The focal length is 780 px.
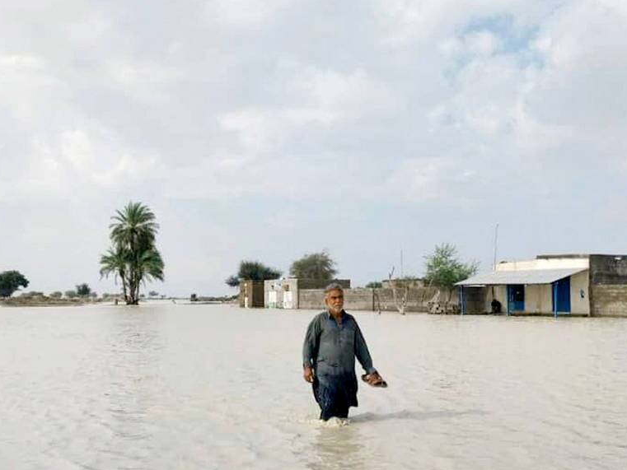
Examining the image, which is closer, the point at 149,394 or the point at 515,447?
the point at 515,447

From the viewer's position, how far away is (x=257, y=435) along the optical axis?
7205mm

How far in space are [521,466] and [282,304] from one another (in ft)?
193

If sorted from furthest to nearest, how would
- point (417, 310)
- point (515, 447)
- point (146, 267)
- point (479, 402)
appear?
point (146, 267), point (417, 310), point (479, 402), point (515, 447)

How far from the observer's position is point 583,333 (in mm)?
23911

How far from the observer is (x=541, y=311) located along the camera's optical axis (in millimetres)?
40182

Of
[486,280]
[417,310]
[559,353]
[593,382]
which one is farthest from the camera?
[417,310]

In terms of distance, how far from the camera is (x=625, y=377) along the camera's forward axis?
11864 mm

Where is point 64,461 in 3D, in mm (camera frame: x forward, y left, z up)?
(6000, 1959, -1785)

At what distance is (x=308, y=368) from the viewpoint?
763cm

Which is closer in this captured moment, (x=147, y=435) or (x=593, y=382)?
(x=147, y=435)

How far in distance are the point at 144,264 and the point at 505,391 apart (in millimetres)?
66164

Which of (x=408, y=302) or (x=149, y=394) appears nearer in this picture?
(x=149, y=394)

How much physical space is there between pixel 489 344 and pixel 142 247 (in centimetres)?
5858

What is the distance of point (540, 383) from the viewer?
1114 centimetres

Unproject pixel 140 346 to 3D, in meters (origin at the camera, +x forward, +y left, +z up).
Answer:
(19.36, 4.34, -2.82)

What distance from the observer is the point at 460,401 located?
9.49 meters

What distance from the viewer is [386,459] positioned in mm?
6117

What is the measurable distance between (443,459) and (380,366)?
8.05 meters

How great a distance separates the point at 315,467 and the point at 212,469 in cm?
77

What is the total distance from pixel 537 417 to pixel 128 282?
7039cm

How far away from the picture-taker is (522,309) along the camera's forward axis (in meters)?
41.4

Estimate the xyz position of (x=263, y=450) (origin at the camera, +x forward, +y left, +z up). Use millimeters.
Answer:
(6516, 424, -1824)
